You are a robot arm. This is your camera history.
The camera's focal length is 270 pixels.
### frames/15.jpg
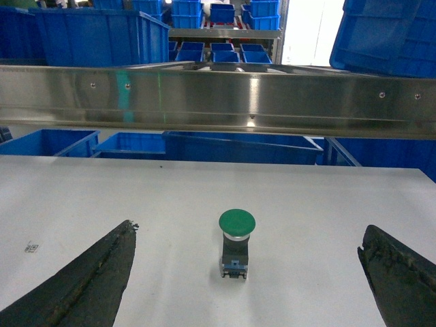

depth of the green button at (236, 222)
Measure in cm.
29.2 cm
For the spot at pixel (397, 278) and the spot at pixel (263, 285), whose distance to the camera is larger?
the spot at pixel (263, 285)
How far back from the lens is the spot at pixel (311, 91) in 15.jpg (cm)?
43.3 cm
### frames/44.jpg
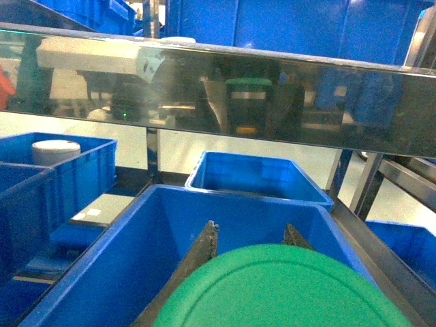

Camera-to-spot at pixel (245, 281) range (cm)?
7.3 cm
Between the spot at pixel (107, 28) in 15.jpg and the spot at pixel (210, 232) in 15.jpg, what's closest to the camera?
the spot at pixel (210, 232) in 15.jpg
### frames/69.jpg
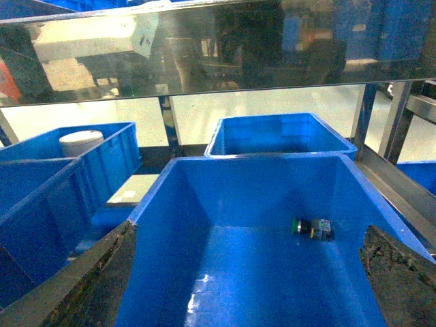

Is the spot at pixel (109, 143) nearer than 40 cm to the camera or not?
no
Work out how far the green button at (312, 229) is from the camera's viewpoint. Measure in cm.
55.5 cm
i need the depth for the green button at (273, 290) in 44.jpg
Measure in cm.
7.0 cm
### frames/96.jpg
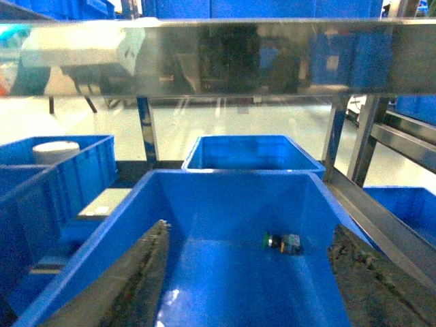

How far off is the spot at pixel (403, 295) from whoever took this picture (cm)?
6.7 cm
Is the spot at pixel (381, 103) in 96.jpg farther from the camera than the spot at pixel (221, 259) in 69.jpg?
yes
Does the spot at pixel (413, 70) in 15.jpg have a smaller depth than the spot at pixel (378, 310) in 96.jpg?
no
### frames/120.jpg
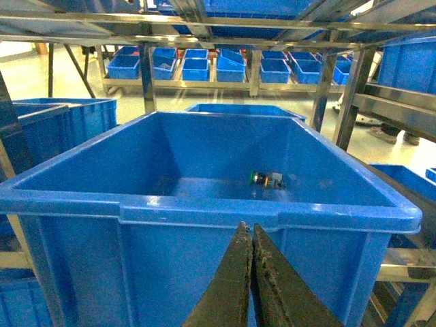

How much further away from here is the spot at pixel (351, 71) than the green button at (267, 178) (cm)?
29.9 cm
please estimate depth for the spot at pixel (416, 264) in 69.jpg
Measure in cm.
7.7 cm
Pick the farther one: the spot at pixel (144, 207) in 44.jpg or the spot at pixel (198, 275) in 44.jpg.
the spot at pixel (144, 207) in 44.jpg
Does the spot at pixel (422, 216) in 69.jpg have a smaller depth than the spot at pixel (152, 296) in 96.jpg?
no
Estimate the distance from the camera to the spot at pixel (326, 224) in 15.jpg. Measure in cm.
39.4 cm
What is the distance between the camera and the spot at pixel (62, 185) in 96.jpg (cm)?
68.1 cm
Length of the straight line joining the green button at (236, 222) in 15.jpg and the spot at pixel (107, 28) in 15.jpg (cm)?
85.2 cm
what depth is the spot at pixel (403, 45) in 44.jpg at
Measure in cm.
50.6 cm
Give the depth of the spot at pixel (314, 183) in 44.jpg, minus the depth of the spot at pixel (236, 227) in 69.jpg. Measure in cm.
12.3 cm
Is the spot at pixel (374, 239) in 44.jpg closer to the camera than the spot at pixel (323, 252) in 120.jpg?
no
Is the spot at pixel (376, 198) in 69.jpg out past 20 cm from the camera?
yes
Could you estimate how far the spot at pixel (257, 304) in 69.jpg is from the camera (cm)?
44.9 cm
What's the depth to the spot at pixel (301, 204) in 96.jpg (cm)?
58.7 cm
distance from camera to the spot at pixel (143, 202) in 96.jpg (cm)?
50.4 cm
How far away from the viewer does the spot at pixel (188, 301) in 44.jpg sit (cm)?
6.4 cm
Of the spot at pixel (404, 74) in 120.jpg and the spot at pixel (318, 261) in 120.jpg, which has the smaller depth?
the spot at pixel (318, 261) in 120.jpg
